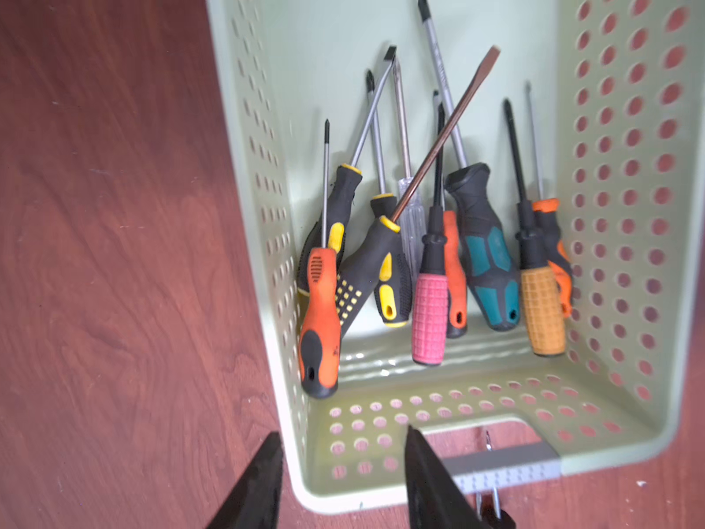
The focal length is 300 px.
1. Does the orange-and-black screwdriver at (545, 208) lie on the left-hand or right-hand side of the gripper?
Right
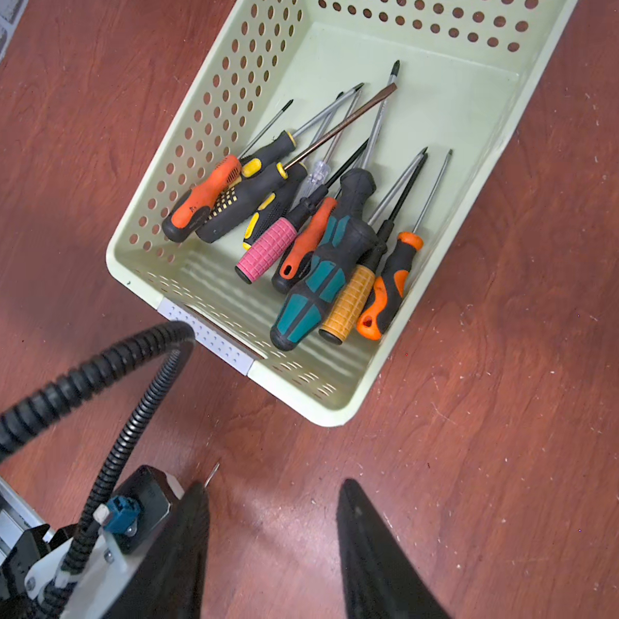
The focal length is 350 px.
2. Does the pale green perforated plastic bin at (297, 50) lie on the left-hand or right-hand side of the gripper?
Right
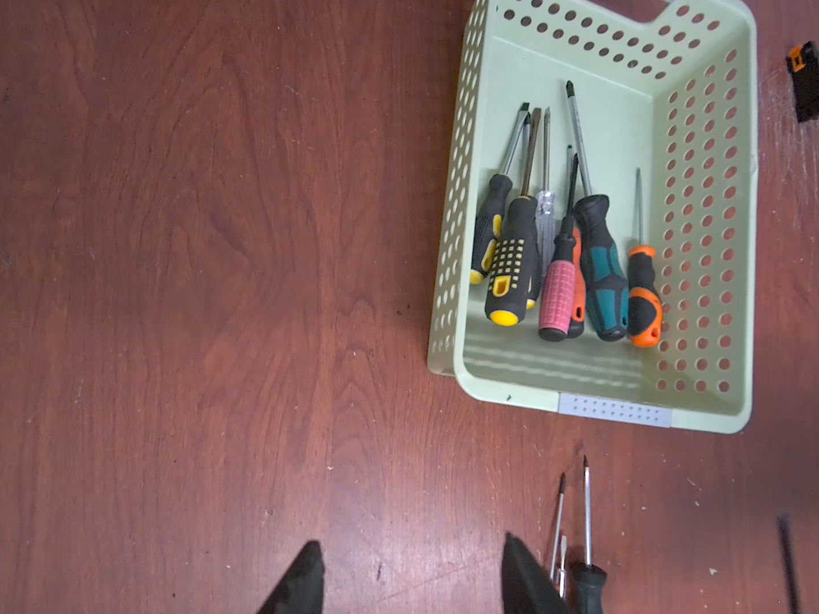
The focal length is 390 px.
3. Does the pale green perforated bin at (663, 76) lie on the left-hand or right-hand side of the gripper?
Right
